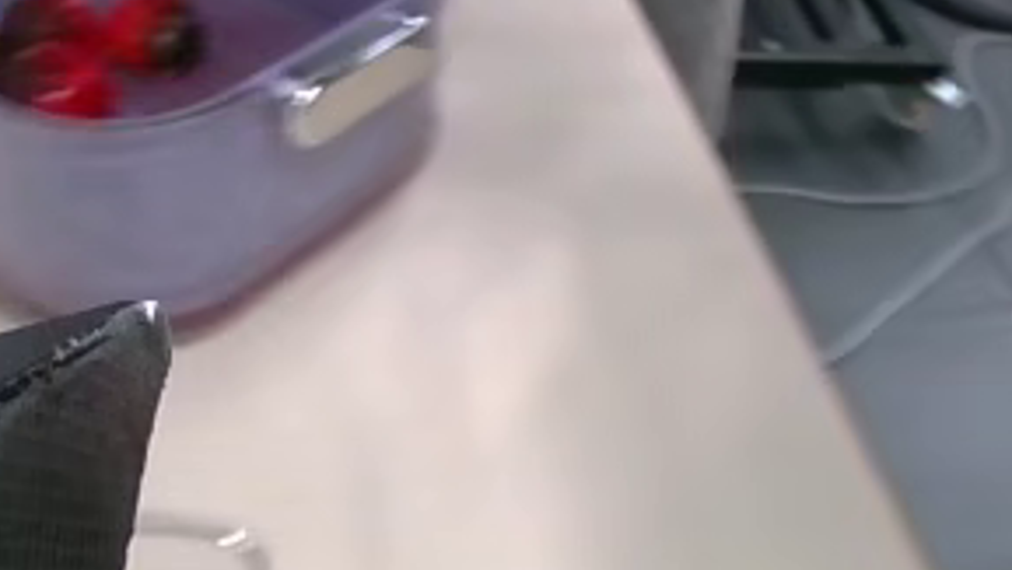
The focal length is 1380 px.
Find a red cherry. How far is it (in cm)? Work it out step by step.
Pixel: (152, 33)
Endpoints: (106, 29), (201, 29)
Size in pixels = 201 − 106 = 95 px
Physical size ≈ 2.8 cm
Distance from the camera = focal length × physical size ÷ size in pixels = 1380 × 2.8 ÷ 95 = 40.7 cm
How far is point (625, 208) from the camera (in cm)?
40.9
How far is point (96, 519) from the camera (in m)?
0.086
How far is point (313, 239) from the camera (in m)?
0.385
